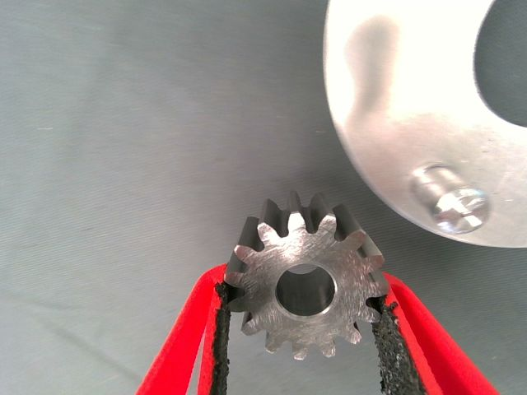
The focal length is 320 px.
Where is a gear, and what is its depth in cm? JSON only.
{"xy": [332, 271], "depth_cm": 7.8}
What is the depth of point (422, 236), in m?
0.126
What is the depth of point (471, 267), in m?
0.128
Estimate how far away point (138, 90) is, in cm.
11.8
